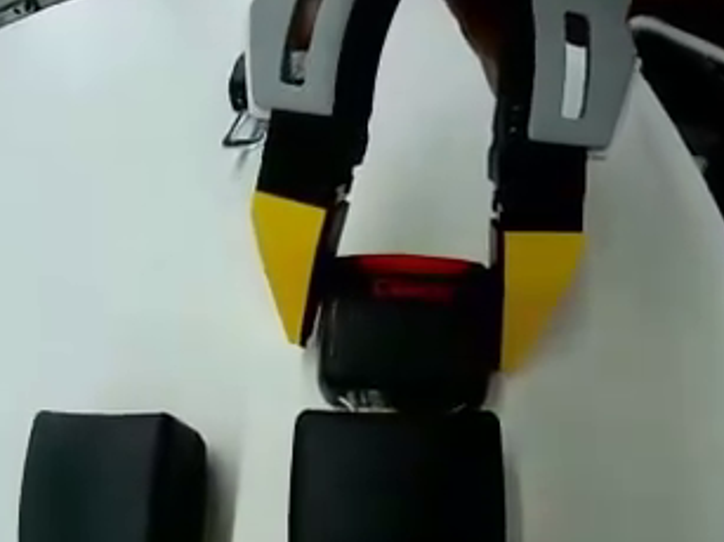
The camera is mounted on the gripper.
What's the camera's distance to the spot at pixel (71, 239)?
19.9 cm
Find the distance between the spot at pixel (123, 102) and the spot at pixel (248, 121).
10.0 cm
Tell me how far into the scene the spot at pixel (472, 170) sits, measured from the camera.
20.7 cm
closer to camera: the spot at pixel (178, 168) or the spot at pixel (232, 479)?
the spot at pixel (232, 479)
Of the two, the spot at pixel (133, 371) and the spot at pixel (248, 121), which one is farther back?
the spot at pixel (248, 121)
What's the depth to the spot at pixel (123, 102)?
27.3 cm
